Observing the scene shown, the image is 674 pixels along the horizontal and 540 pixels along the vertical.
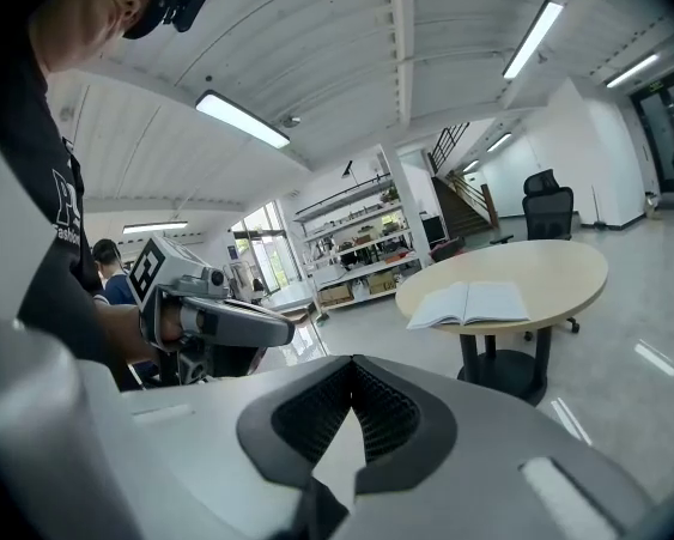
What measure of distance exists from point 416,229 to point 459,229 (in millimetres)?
3193

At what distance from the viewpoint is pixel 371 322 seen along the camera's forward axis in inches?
94.23

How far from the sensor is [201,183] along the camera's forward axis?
2.633 metres

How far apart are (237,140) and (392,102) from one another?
7.521 ft

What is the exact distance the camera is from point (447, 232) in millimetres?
4376

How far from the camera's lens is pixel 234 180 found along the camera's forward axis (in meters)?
2.978

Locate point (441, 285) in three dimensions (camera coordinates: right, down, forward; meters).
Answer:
(0.486, 0.074, 0.764)

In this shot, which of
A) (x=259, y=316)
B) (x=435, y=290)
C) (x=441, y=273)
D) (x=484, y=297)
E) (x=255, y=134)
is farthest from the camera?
(x=255, y=134)

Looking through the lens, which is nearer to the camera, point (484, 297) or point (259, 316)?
point (259, 316)

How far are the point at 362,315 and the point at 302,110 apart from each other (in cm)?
302.6

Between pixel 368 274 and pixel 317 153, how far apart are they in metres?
2.435

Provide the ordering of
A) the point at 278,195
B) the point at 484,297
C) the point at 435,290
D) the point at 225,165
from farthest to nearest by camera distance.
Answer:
the point at 278,195 → the point at 225,165 → the point at 435,290 → the point at 484,297

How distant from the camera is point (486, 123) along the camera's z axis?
2.591 metres

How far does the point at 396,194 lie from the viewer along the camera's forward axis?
2781 mm

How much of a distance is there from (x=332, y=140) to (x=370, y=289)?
8.809 ft

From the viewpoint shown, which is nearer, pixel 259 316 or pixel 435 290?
pixel 259 316

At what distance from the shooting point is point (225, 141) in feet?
6.477

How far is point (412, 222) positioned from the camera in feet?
9.145

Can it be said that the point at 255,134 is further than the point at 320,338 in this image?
No

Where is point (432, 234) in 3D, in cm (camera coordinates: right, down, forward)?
(250.7, -95.5, 432.4)

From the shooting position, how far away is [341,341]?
220.4 cm

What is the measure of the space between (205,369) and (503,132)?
6.677m

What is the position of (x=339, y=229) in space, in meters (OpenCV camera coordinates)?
(0.036, -0.711, 3.116)
